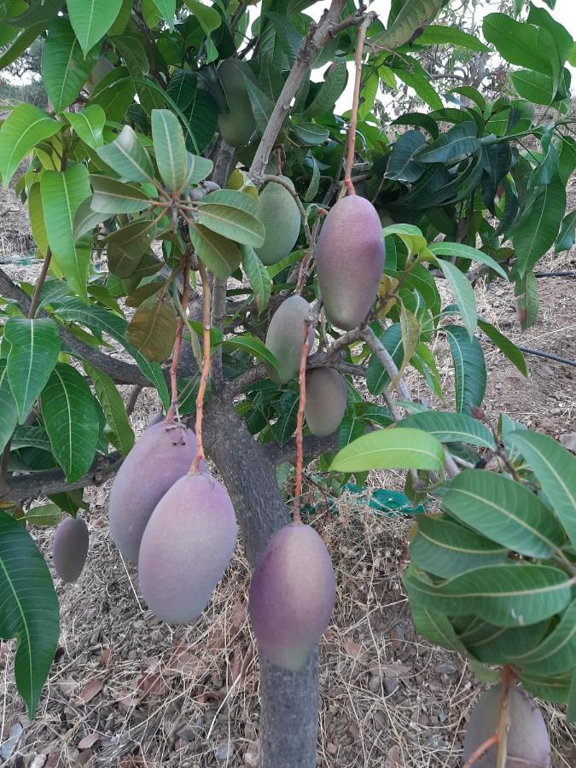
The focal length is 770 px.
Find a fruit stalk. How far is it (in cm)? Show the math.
Location: (205, 370)
Opposite edges: (194, 473), (203, 264)
Span in pixels = √((203 - 194)² + (473 - 264)²) = 209 px
Physical span ≈ 15.5 cm
Depth = focal length × physical span / span in pixels = 770 × 15.5 / 209 = 57.1 cm
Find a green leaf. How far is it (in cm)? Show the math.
Location: (62, 223)
Opposite edges: (59, 171), (83, 299)
Span in pixels = √((83 - 59)² + (299 - 171)²) = 130 px
Physical span ≈ 12.6 cm
Depth = focal length × physical span / span in pixels = 770 × 12.6 / 130 = 74.6 cm
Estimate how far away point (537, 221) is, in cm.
102.3
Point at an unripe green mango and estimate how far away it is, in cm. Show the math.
Location: (186, 548)
Opposite edges: (165, 619), (208, 474)
Span in pixels = √((208 - 165)² + (619 - 474)²) = 151 px
Physical span ≈ 11.9 cm
Depth = focal length × physical span / span in pixels = 770 × 11.9 / 151 = 60.7 cm
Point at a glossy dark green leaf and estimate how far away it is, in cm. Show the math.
Location: (30, 358)
Opposite edges: (21, 423), (34, 320)
Span in pixels = √((34 - 21)² + (423 - 320)²) = 104 px
Physical span ≈ 10.4 cm
Depth = focal length × physical span / span in pixels = 770 × 10.4 / 104 = 77.0 cm
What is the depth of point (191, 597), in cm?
61.5
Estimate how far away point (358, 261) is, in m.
0.646
